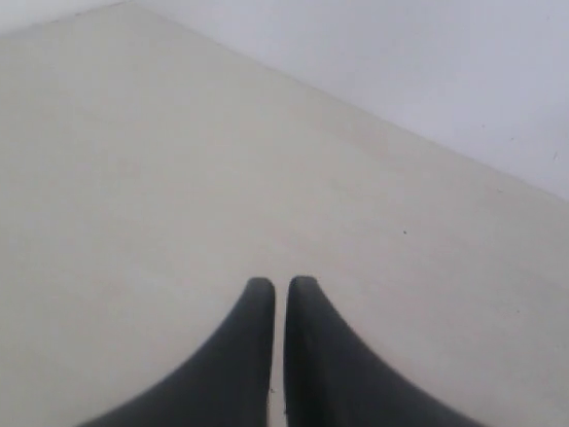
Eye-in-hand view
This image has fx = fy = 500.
| the surface at <382, 172> farther than the surface at <423, 288> by | 13.2cm |
| 3D distance between the wall @ <392, 76> and the surface at <162, 213> | 37.0cm |
| the wall @ <392, 76> distance to camera | 63.1cm |
| the surface at <139, 318> depth from viewpoint | 32.0cm |
| the surface at <0, 256> z-depth | 32.6cm |
| camera-nearest of the surface at <142, 56> and the surface at <162, 213> | The surface at <162, 213> |
| the surface at <188, 225> range from camera | 39.6cm |
